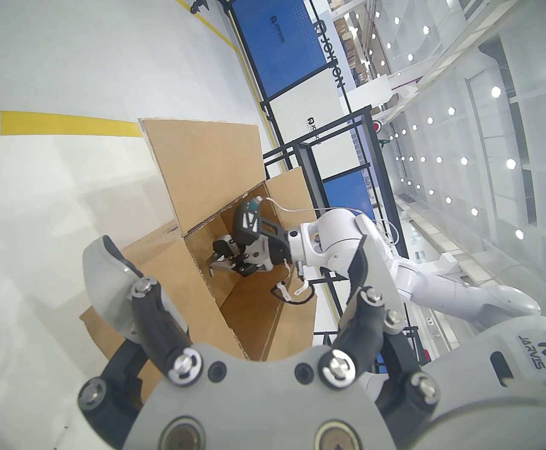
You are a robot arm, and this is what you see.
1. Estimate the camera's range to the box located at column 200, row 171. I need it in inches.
Maybe 9.8 inches.
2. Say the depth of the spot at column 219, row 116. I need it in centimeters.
It's roughly 196.9 centimeters from the lens.
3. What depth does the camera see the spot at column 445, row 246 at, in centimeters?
About 459.5 centimeters from the camera.
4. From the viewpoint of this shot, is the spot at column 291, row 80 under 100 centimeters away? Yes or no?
no
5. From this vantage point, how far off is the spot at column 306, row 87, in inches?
108.2 inches from the camera.
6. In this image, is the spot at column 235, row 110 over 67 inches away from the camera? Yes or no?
yes
